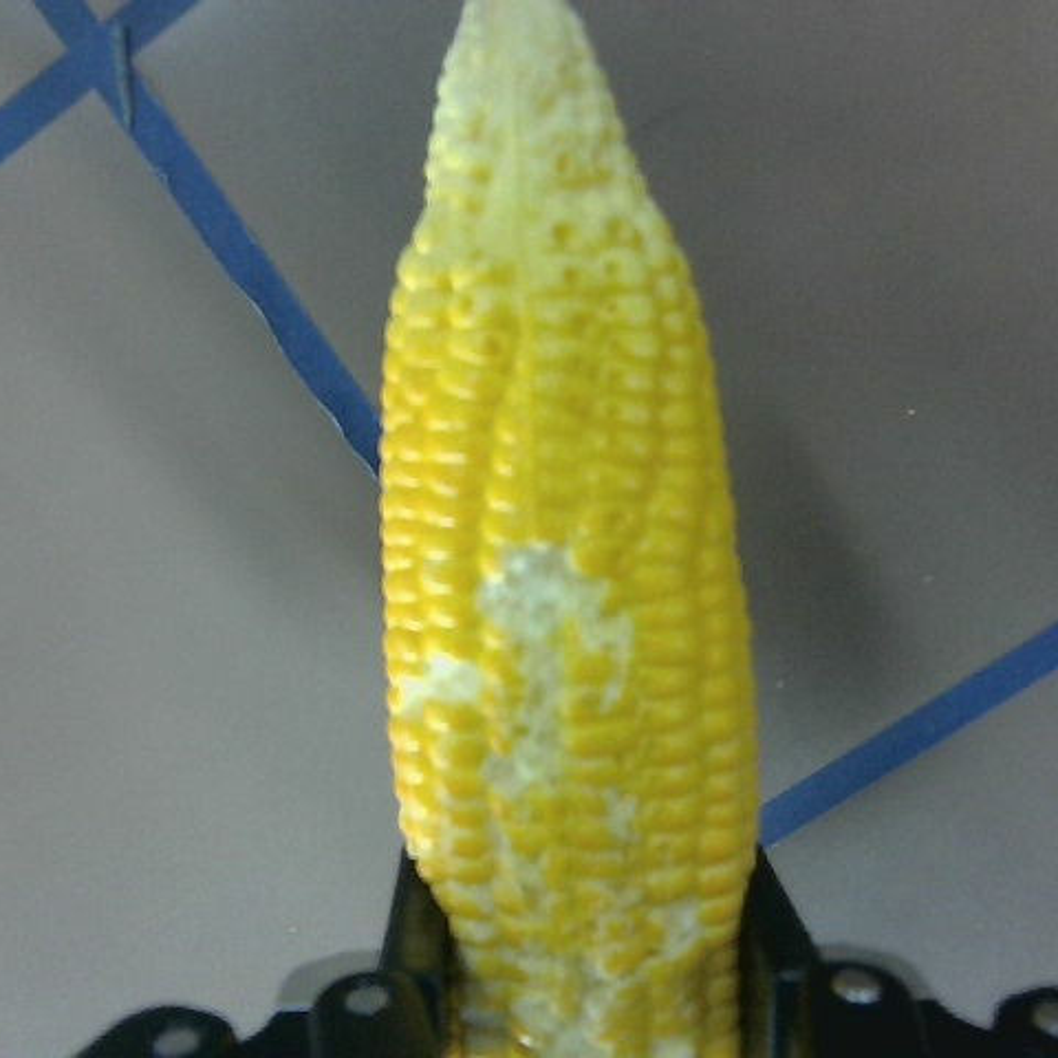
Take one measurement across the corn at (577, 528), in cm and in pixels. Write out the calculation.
Physical span ≈ 4.1 cm
Edge pixels: (381, 537), (732, 522)
Apparent span = √((732 − 381)² + (537 − 522)²) = 351 px
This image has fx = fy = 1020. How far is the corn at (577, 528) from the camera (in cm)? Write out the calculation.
Depth = focal length × physical span ÷ apparent span = 1020 × 4.1 ÷ 351 = 11.9 cm
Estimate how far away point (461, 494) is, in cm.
11.2
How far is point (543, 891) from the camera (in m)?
0.115
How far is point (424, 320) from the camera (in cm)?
11.5
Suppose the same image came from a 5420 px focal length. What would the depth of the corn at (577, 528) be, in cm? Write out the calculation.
Depth = focal length × physical span ÷ apparent span = 5420 × 4.1 ÷ 351 = 63.3 cm
